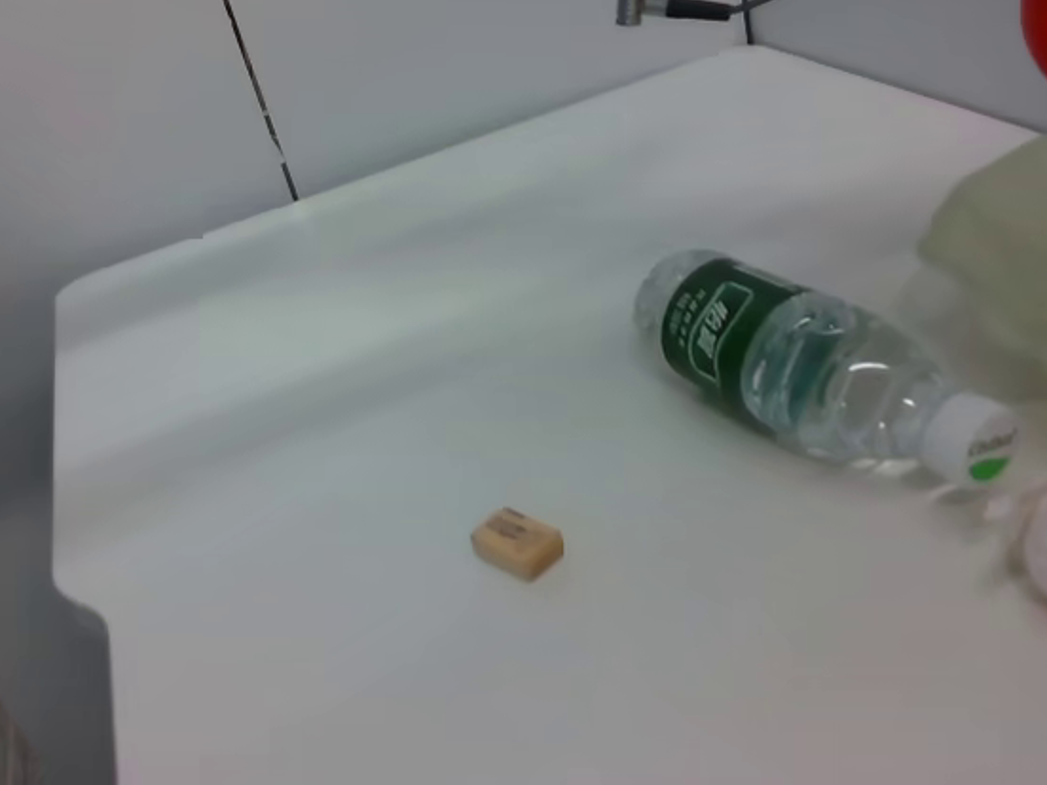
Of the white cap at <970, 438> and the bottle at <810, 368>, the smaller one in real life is the white cap.
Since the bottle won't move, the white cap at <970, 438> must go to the left in the image to meet it.
